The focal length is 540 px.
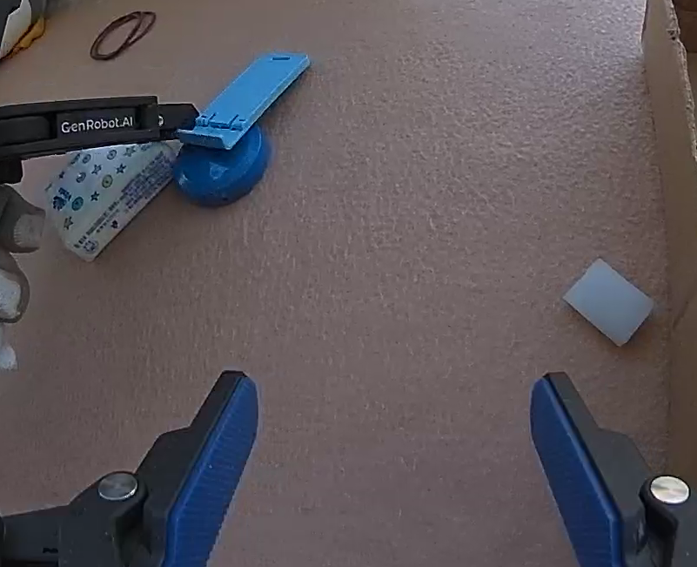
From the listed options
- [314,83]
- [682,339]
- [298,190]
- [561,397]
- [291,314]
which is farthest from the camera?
[314,83]

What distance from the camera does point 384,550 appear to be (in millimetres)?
180

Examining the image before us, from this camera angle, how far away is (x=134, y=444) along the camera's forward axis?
22.5 centimetres

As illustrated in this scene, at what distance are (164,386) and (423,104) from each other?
180 mm

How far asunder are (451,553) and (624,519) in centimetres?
12.3

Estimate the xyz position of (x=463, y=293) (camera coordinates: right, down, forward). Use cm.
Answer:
(4.5, 0.4, 20.8)

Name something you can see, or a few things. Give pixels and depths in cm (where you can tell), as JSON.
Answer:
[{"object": "cardboard box", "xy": [673, 127]}, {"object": "small white block", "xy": [609, 304], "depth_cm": 18.0}]

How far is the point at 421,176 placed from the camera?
233mm

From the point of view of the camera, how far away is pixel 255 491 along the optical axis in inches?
7.96

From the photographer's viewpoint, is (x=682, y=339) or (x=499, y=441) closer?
(x=682, y=339)

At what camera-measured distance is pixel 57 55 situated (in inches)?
15.21

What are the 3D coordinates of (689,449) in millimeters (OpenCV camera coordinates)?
(99, 51, 130)

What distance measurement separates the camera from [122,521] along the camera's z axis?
0.072 meters

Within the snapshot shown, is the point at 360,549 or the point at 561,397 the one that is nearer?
the point at 561,397

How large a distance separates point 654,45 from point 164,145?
0.242 meters

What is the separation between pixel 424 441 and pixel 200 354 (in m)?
0.105

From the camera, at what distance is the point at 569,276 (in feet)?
0.646

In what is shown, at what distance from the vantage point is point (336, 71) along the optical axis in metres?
0.273
